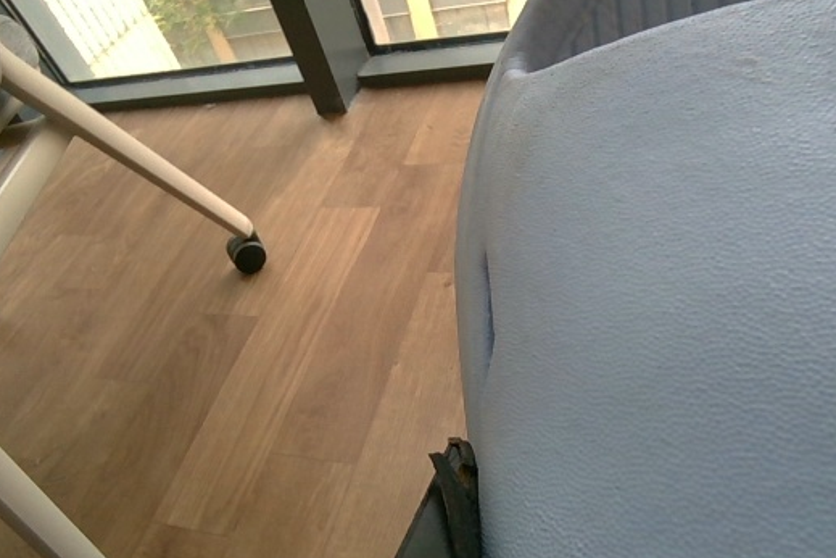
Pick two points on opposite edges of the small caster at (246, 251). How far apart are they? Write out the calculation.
Actual span ≈ 5.8 cm
Opposite edges: (239, 236), (257, 272)
Span in the image = √((257 - 239)² + (272 - 236)²) = 40 px
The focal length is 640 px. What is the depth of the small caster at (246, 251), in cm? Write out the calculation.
Distance from the camera = focal length × actual span / span in the image = 640 × 5.8 / 40 = 92.8 cm
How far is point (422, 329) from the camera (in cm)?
79.1
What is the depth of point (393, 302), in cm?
83.7
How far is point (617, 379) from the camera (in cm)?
6.5
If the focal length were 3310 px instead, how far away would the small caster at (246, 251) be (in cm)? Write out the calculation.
Distance from the camera = focal length × actual span / span in the image = 3310 × 5.8 / 40 = 479.9 cm
